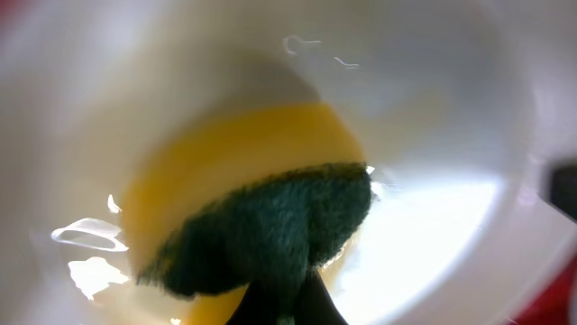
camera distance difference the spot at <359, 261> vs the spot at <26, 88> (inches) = 2
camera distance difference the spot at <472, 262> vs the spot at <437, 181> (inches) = 1
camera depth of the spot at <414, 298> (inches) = 5
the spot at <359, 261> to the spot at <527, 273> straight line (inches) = 4
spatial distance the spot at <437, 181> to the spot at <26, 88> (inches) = 5
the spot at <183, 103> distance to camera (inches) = 3
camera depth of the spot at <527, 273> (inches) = 6
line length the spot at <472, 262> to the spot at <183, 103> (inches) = 6
